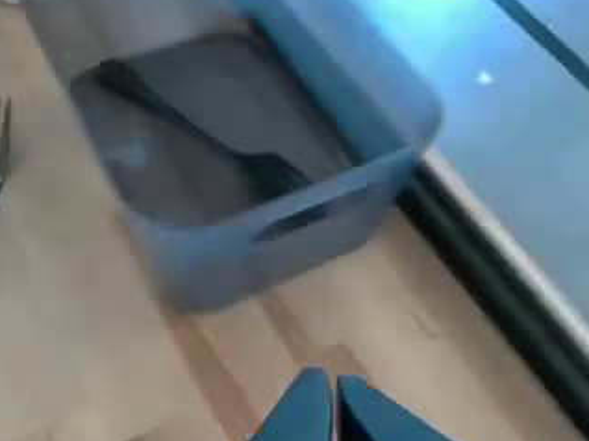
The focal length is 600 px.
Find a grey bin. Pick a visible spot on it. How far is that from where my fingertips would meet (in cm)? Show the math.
Where the fingertips would meet: at (347, 395), depth: about 10.9 cm
Grey bin: at (243, 34), depth: about 38.0 cm
Ahead = object depth - fingertip depth = 38.0 - 10.9 = 27.1 cm
Right of the fingertips: about -3.9 cm
Down from the fingertips: about -18.3 cm
Total distance = sqrt(ahead^2 + right^2 + down^2) = sqrt(27.1^2 + (-3.9)^2 + (-18.3)^2) = 32.9 cm
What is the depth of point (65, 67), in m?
0.355
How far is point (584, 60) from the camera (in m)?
1.739
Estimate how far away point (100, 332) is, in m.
0.279
